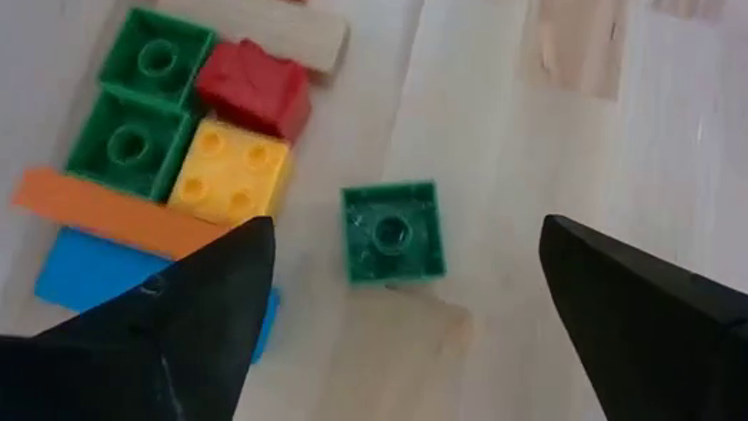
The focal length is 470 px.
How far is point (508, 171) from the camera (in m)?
0.181
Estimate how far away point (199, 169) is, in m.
0.152
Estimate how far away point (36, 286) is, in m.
0.148
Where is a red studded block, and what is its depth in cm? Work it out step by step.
Position in the image: (251, 84)
Edge pixels: (239, 124), (272, 56)
Size in the image = √((272 − 239)² + (124 − 56)²) = 76 px
Physical size ≈ 2.6 cm
Distance = focal length × physical size / size in the image = 470 × 2.6 / 76 = 16.1 cm
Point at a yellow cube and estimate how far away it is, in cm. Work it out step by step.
Position in the image: (236, 170)
Edge pixels: (184, 160), (280, 193)
Size in the image = √((280 − 184)² + (193 − 160)²) = 102 px
Physical size ≈ 3.3 cm
Distance = focal length × physical size / size in the image = 470 × 3.3 / 102 = 15.2 cm
